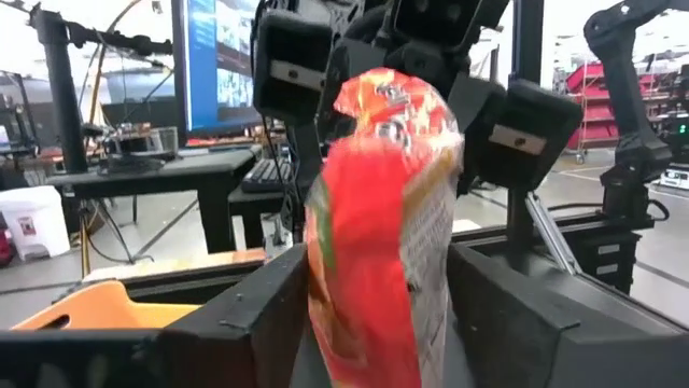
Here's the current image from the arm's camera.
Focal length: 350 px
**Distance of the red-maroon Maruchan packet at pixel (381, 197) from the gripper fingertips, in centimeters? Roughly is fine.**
4 centimetres

